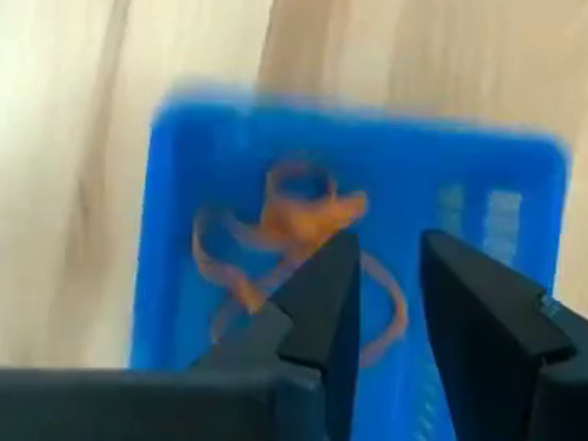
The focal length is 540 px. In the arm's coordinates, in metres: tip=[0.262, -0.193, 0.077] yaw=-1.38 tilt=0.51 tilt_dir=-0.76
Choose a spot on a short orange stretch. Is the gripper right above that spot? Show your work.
Short orange stretch: at (296, 226)
Going straight down, the gripper lands at: (275, 212)
Gap right in the image: about 0.006 m
Gap up in the image: about -0.004 m
Image right, in the arm's axes = (cos(yaw), sin(yaw)) = (cos(-1.38), sin(-1.38)) = (0.190, -0.982)
Image up, in the arm's axes = (-sin(yaw), cos(yaw)) = (0.982, 0.190)
Move = gap right * image right + gap up * image up = 0.006 * (0.190, -0.982) + (-0.004) * (0.982, 0.190) = (-0.003, -0.007) m
Target = tip + move = (0.262, -0.193) + (-0.003, -0.007) = (0.259, -0.200) m
Distance to move = sqrt((-0.003)^2 + (-0.007)^2) = 0.008 m
Lined up (within 0.02 m)? 0.008 < 0.02, so yes
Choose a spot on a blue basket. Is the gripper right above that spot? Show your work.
Blue basket: at (453, 177)
Going straight down, the gripper lands at: (275, 212)
Gap right in the image: about 0.058 m
Gap up in the image: about 0.010 m
Image right, in the arm's axes = (cos(yaw), sin(yaw)) = (cos(-1.38), sin(-1.38)) = (0.190, -0.982)
Image up, in the arm's axes = (-sin(yaw), cos(yaw)) = (0.982, 0.190)
Move = gap right * image right + gap up * image up = 0.058 * (0.190, -0.982) + 0.010 * (0.982, 0.190) = (0.021, -0.055) m
Target = tip + move = (0.262, -0.193) + (0.021, -0.055) = (0.283, -0.248) m
Distance to move = sqrt(0.021^2 + (-0.055)^2) = 0.059 m
Lined up (within 0.02 m)? 0.059 >= 0.02, so no
